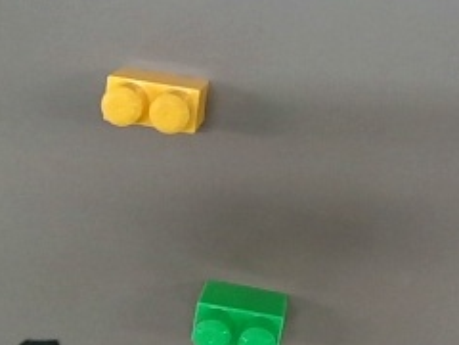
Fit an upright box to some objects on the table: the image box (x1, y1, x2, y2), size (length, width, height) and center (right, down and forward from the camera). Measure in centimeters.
yellow toy brick: [101, 67, 208, 134], [6.6, 3.2, 5.3], [-4.8, -5.1, 51.5] cm

